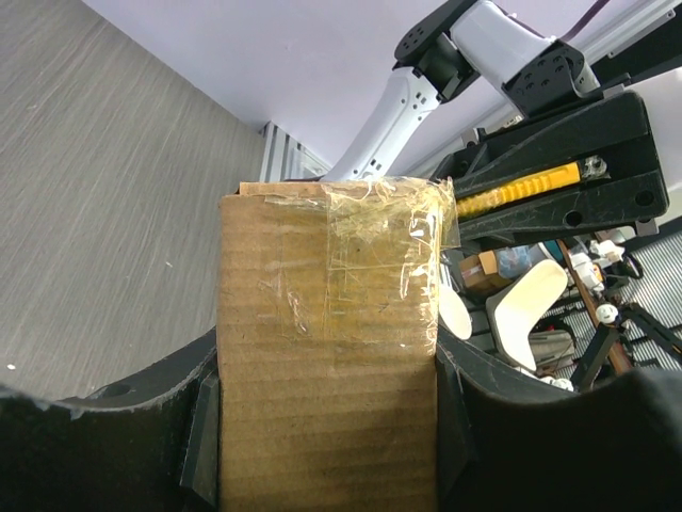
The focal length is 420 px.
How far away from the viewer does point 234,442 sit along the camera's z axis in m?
0.091

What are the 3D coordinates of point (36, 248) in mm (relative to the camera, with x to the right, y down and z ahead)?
(-287, -10, 390)

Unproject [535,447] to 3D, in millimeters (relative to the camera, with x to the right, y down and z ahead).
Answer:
(23, 23, 50)

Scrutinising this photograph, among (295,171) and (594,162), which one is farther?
(295,171)

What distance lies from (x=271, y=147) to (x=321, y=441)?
728mm

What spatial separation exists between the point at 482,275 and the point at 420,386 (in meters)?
3.367

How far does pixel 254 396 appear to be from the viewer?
0.093 meters

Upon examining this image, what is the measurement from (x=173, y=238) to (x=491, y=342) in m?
2.198

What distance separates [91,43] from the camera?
1.857 ft

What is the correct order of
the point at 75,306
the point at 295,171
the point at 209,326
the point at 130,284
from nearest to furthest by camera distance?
the point at 75,306 → the point at 130,284 → the point at 209,326 → the point at 295,171

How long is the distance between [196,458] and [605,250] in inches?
134.95

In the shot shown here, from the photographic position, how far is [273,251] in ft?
0.313

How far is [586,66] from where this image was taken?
12.49 inches

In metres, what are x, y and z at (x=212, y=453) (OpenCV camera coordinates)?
(-0.027, 0.040, 0.085)

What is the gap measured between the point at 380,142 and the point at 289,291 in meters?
0.461

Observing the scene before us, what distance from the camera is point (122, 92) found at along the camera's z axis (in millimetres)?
563

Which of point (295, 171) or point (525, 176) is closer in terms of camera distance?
point (525, 176)

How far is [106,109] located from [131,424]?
0.588 meters

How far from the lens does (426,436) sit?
0.095 meters

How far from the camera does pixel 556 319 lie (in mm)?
3617

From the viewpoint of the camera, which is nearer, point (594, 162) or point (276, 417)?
point (276, 417)

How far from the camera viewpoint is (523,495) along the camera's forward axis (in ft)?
0.181

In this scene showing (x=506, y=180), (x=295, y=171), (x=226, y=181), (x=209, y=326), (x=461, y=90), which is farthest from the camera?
(x=295, y=171)
